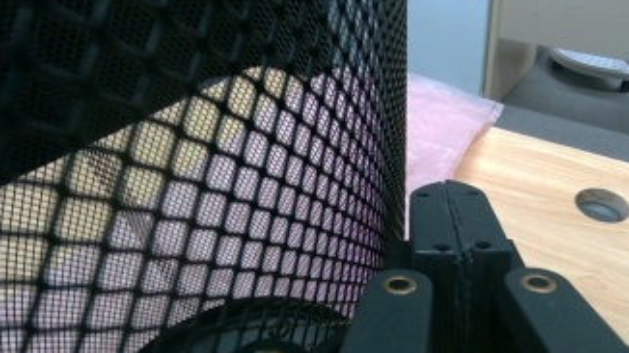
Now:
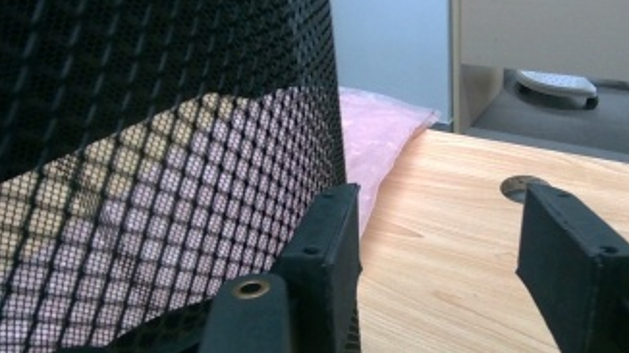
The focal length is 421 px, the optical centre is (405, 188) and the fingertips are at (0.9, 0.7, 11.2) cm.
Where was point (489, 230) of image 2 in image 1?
[568, 249]
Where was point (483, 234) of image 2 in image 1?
[563, 253]
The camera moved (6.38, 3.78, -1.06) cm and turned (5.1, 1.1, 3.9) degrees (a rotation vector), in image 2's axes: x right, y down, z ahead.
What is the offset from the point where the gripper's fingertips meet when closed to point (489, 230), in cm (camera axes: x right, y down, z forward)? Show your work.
In image 1: (568, 249)
Lens distortion: small
Without the rotation = (568, 249) rotated by (-5.1, -1.1, -3.9) degrees = (566, 276)
Parallax in x = 566 - 489 = 77 px
Pixels from centre = 566 - 405 = 161 px
Depth = (focal length · move right - pixels from centre · move ahead) / parallax = (421 · 6.38 - 161 · (-1.06)) / 77 = (2685.98 - (-170.66)) / 77 = 2856.64 / 77 = 37.1 cm
Right of the camera = (x - centre x) · depth / focal length = (489 - 405) · 37.1 / 421 = 7.4 cm
Down from the camera = (y - centre y) · depth / focal length = (230 - 188) · 37.1 / 421 = 3.7 cm
Offset = (right, down, depth) - fingertips = (7.4, 3.7, 37.1) - (0.9, 0.7, 11.2) = (6.5, 3.0, 25.9) cm
Between the fingers? no
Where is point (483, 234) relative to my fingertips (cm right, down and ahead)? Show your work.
In image 1: (563, 253)
Lens distortion: small
Without the rotation = (563, 253) rotated by (-5.1, -1.1, -3.9) degrees = (562, 281)
Parallax in x = 562 - 483 = 79 px
Pixels from centre = 562 - 405 = 157 px
Depth = (focal length · move right - pixels from centre · move ahead) / parallax = (421 · 6.38 - 157 · (-1.06)) / 79 = (2685.98 - (-166.42)) / 79 = 2852.4 / 79 = 36.1 cm
Right of the camera = (x - centre x) · depth / focal length = (483 - 405) · 36.1 / 421 = 6.7 cm
Down from the camera = (y - centre y) · depth / focal length = (234 - 188) · 36.1 / 421 = 3.9 cm
Offset = (right, down, depth) - fingertips = (6.7, 3.9, 36.1) - (0.9, 0.7, 11.2) = (5.8, 3.2, 24.9) cm
Between the fingers? no
